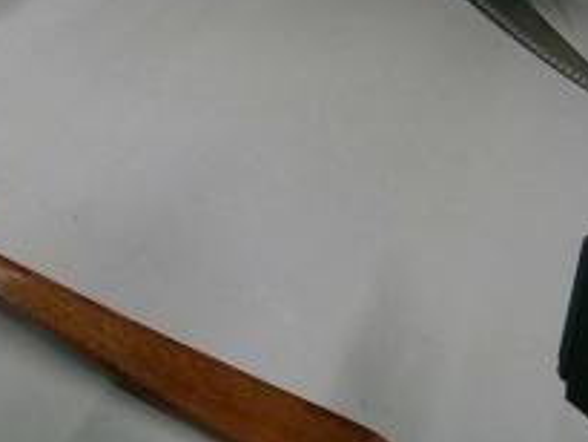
The spot at pixel (417, 147) vs the wooden spoon @ (27, 288): is the first one farther from the camera? Answer: Yes.
How far into the scene is the spot at pixel (357, 47), counting from the camera? Measure in inches. Number only. Answer: 8.5
I'm wondering how far the wooden spoon @ (27, 288) is from the spot at pixel (87, 61). Measure in inches. Number only. Answer: 3.4
Determine the distance from the spot at pixel (308, 380) to the spot at pixel (256, 7). Measure in inches. Number only. Answer: 5.5
Where along the depth axis is the spot at pixel (308, 380), counting from the camera? Measure in inches. Number only. Answer: 5.4
Measure the straight-line distance from the spot at pixel (540, 322) to the spot at pixel (417, 147). Measure in inches. Number only. Answer: 2.4
Could you work out the distance between the spot at pixel (357, 47) and the spot at pixel (93, 282)? Measure in inches. Number only. Answer: 4.9
How far from the camera would you say the spot at pixel (93, 282) is? Measure in inches. Number only. Answer: 5.5
